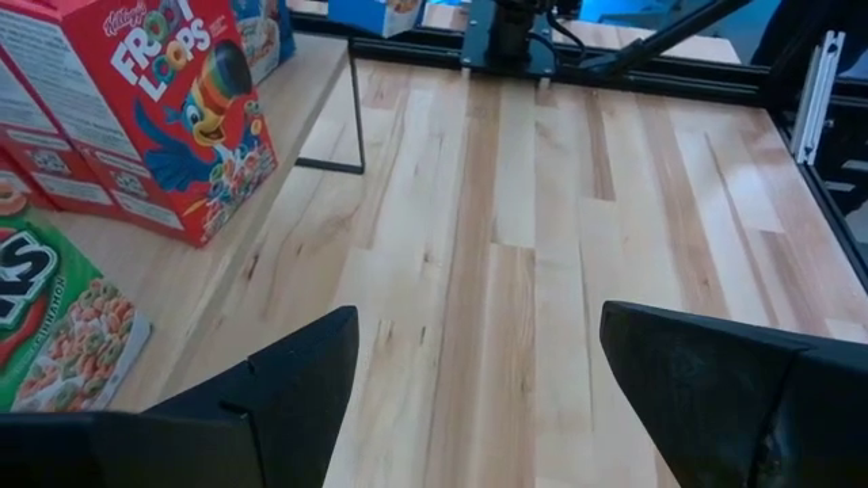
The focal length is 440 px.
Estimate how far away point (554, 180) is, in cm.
49.4
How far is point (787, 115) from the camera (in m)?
0.58
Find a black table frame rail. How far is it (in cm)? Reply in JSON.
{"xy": [631, 68], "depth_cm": 60.4}
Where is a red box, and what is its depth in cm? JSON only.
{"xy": [149, 96], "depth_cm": 17.0}
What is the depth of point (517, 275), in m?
0.41
